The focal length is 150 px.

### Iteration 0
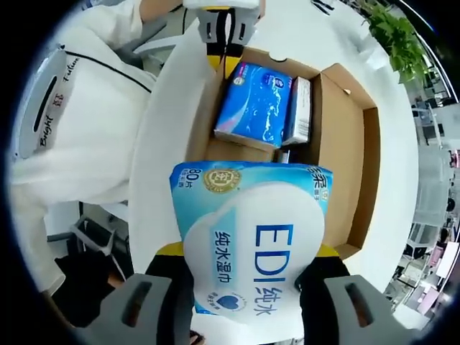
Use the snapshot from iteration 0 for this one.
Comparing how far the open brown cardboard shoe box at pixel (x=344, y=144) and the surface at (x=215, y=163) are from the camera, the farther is the open brown cardboard shoe box at pixel (x=344, y=144).

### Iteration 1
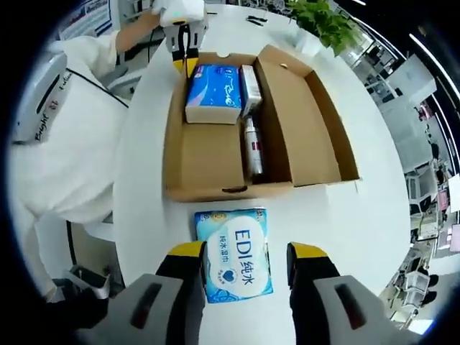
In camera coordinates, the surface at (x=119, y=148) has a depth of 0.228 meters.
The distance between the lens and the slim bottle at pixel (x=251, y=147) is 0.253 meters.
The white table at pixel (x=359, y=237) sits 0.291 meters from the camera.
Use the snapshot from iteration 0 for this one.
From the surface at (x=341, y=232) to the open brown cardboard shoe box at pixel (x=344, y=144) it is 0.156 meters.

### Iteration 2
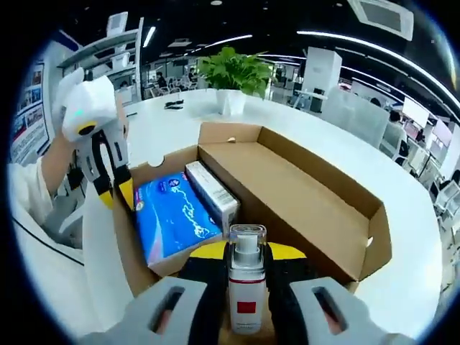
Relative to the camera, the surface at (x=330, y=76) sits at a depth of 3.459 meters.
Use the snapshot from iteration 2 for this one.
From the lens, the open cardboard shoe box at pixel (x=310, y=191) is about 0.211 meters away.
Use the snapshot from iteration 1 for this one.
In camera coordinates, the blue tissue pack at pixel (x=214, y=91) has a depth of 0.239 meters.
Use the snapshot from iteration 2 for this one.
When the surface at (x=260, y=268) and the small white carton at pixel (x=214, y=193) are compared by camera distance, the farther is the small white carton at pixel (x=214, y=193).
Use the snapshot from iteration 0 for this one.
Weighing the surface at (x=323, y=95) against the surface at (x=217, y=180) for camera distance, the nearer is the surface at (x=217, y=180).
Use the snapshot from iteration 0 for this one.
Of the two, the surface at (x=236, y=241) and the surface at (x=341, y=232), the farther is the surface at (x=341, y=232).
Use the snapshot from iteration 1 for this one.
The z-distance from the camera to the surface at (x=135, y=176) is 0.225 meters.
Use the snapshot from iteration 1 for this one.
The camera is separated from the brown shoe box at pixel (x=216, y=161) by 0.262 meters.
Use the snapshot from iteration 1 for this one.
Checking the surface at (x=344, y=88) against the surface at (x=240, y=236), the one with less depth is the surface at (x=240, y=236).
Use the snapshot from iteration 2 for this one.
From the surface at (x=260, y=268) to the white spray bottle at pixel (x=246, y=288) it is 0.018 meters.
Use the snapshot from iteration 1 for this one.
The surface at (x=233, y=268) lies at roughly 0.161 meters from the camera.
